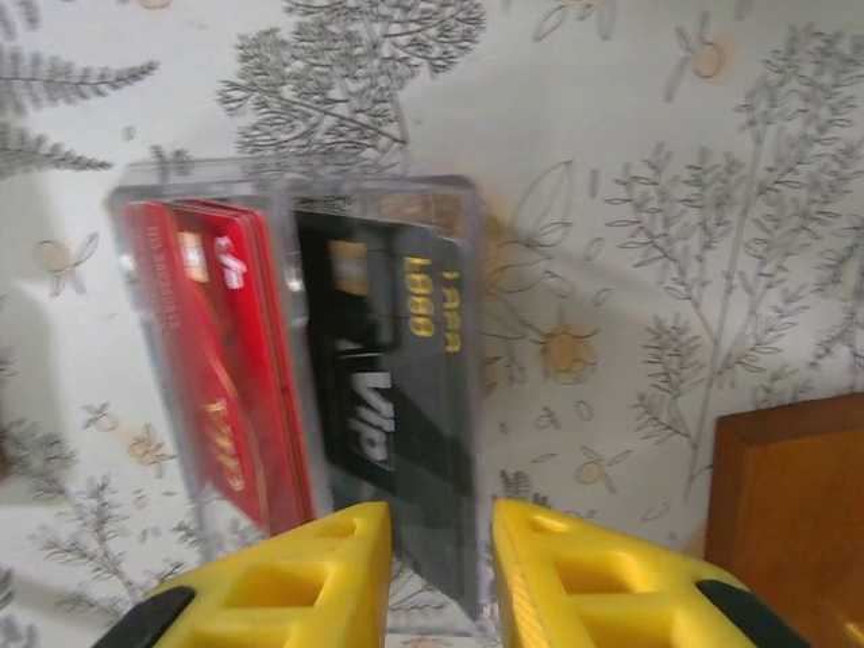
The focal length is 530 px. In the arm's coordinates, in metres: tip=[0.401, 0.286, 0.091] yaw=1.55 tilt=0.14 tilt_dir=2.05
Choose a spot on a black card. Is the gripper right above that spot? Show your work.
Black card: pixel (385, 363)
Where the gripper would land: (432, 476)
Offset right in the picture ≈ -0.008 m
Offset up in the picture ≈ 0.022 m
Picture right, in the arm's axes = (cos(yaw), sin(yaw)) = (cos(1.55), sin(1.55)) = (0.021, 1.000)
Picture up, in the arm's axes = (-sin(yaw), cos(yaw)) = (-1.000, 0.021)
Move = offset right × picture right + offset up × picture up = -0.008 × (0.021, 1.000) + 0.022 × (-1.000, 0.021) = (-0.022, -0.008) m
Goal = tip + move = (0.401, 0.286) + (-0.022, -0.008) = (0.379, 0.278) m
Length of the move = √((-0.022)² + (-0.008)²) = 0.023 m
Lined up (within 0.02 m)? 0.023 ≥ 0.02, so no
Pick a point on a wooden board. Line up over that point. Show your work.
Wooden board: pixel (797, 513)
Where the gripper would land: (432, 476)
Offset right in the picture ≈ 0.129 m
Offset up in the picture ≈ -0.060 m
Picture right, in the arm's axes = (cos(yaw), sin(yaw)) = (cos(1.55), sin(1.55)) = (0.021, 1.000)
Picture up, in the arm's axes = (-sin(yaw), cos(yaw)) = (-1.000, 0.021)
Move = offset right × picture right + offset up × picture up = 0.129 × (0.021, 1.000) + (-0.060) × (-1.000, 0.021) = (0.063, 0.128) m
Goal = tip + move = (0.401, 0.286) + (0.063, 0.128) = (0.464, 0.414) m
Length of the move = √(0.063² + 0.128²) = 0.143 m
Lined up before the move (within 0.02 m)? 0.143 ≥ 0.02, so no
